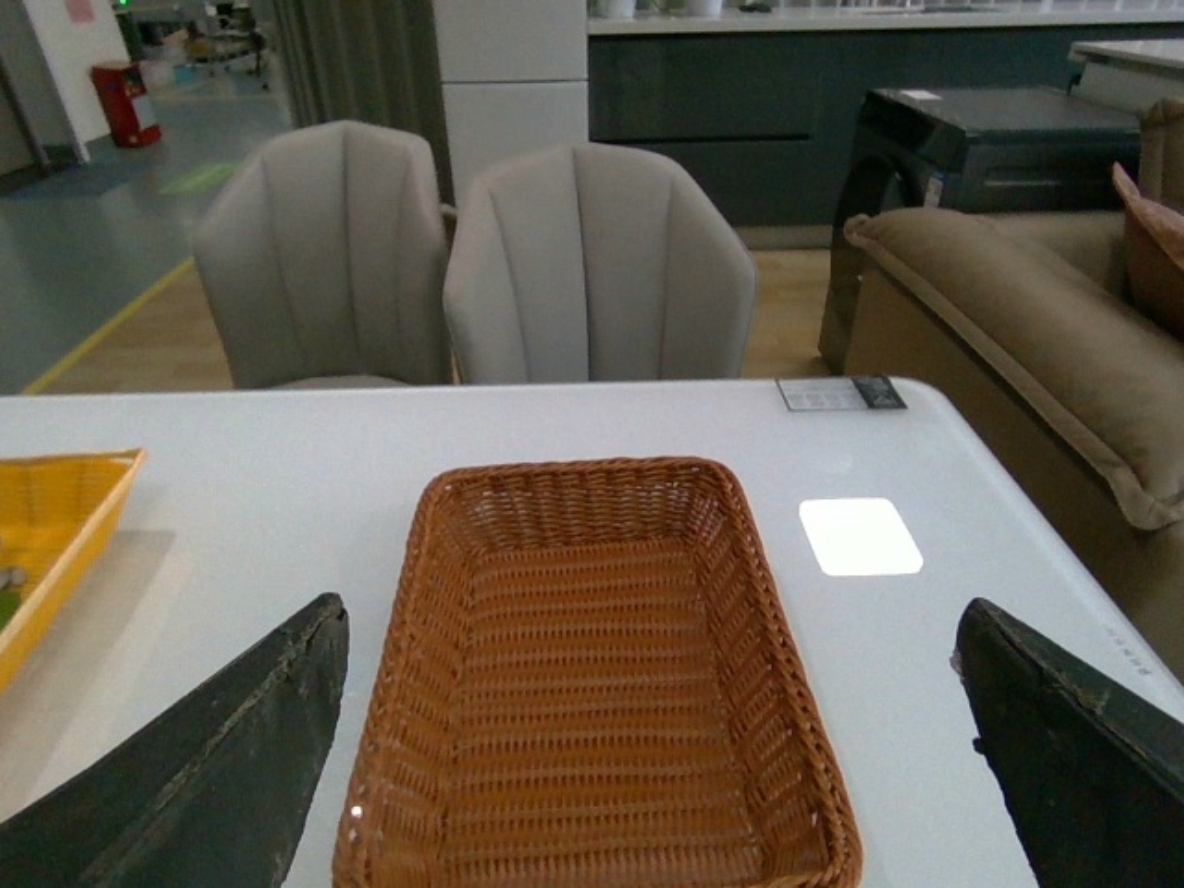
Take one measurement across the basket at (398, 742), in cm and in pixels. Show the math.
Physical span: about 24.0 cm
Edge pixels: (378, 673), (803, 673)
Span in pixels = 803 - 378 = 425 px
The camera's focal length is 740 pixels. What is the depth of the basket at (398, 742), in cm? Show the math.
Depth = focal length * physical span / span in pixels = 740 * 24.0 / 425 = 41.8 cm
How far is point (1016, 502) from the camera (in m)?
0.676
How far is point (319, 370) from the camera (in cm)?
146.1
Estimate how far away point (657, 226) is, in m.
1.126
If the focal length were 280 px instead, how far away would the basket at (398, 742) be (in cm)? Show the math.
Depth = focal length * physical span / span in pixels = 280 * 24.0 / 425 = 15.8 cm
